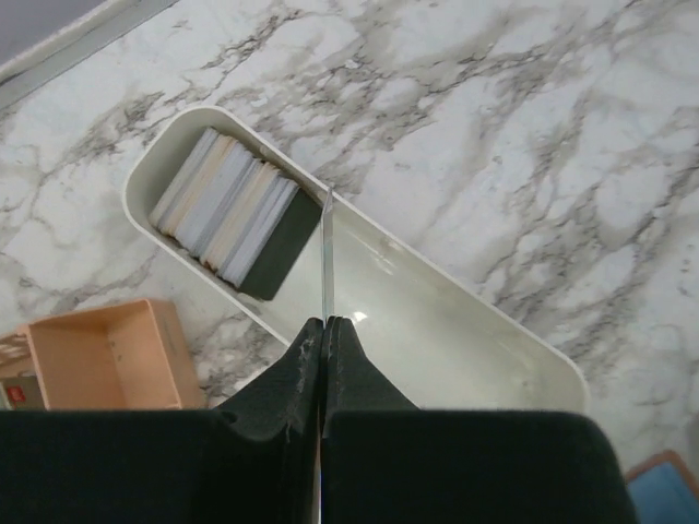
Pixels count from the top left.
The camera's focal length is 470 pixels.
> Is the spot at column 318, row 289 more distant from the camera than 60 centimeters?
no
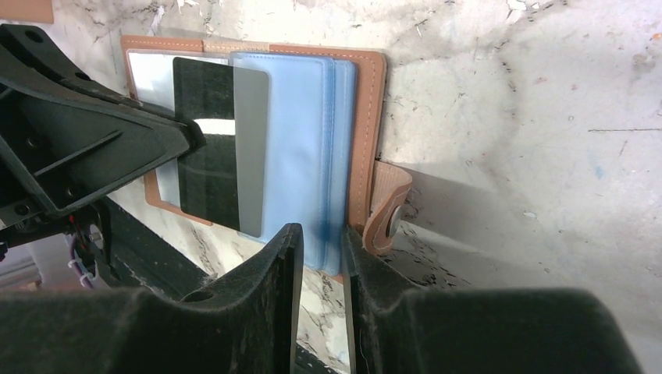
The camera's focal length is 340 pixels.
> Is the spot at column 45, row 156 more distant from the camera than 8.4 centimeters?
yes
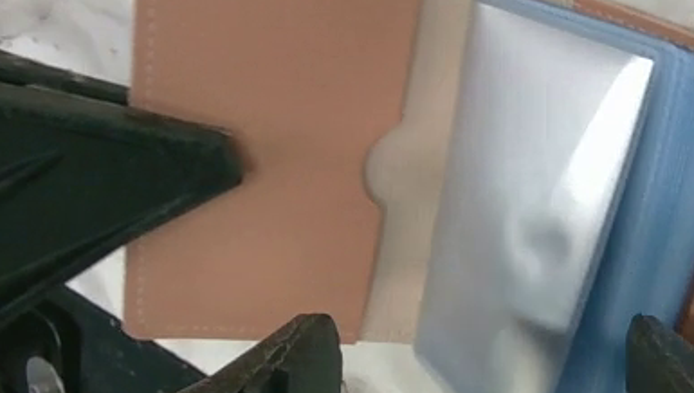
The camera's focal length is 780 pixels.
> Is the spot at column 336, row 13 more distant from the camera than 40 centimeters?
no
